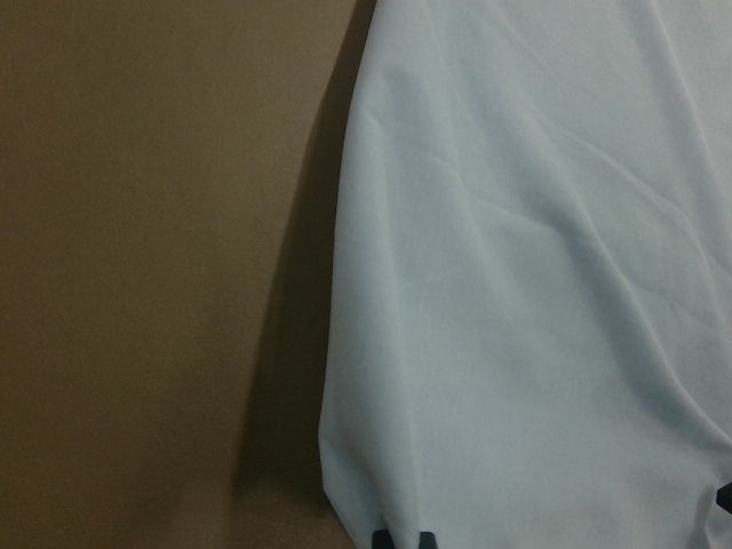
The Euclidean distance from the surface at (370, 469) to the surface at (231, 127) measures 0.115 m.
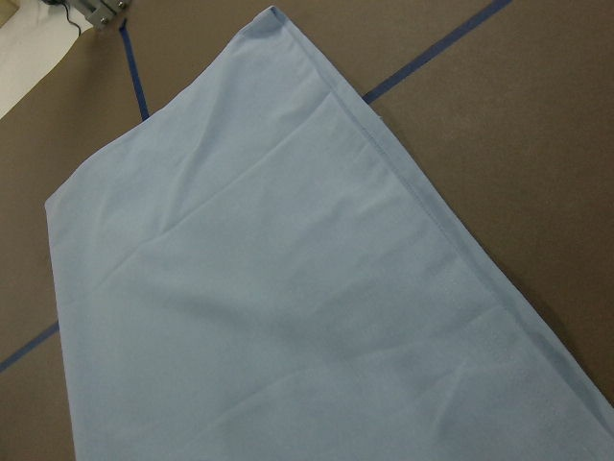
The Euclidean distance from the surface at (533, 161) to the surface at (145, 351) measures 0.326 m.
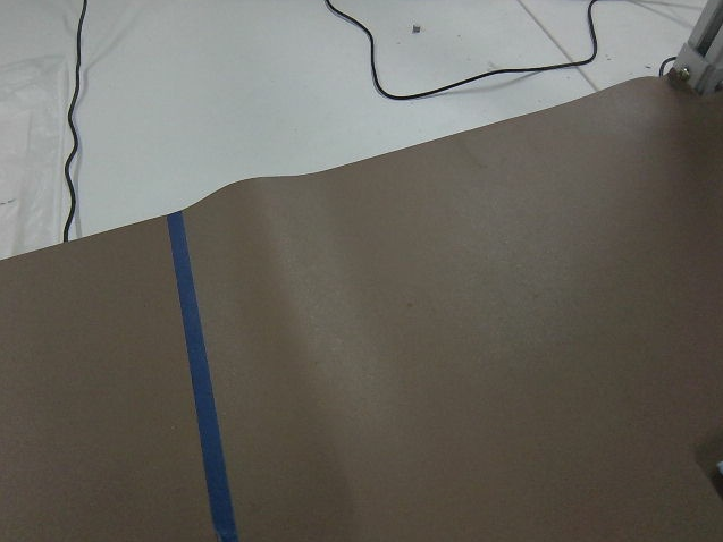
The Euclidean distance from the surface at (321, 472) to the surface at (556, 187) measures 0.224 m.
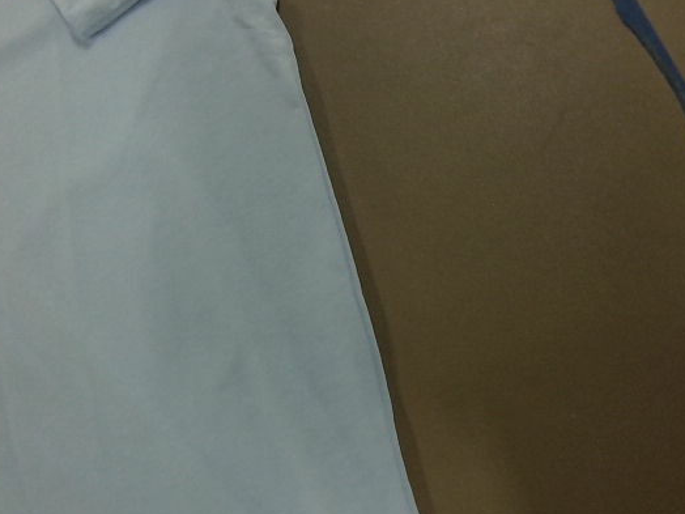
The Euclidean distance from the surface at (51, 190) to the surface at (594, 76) measures 0.285 m.
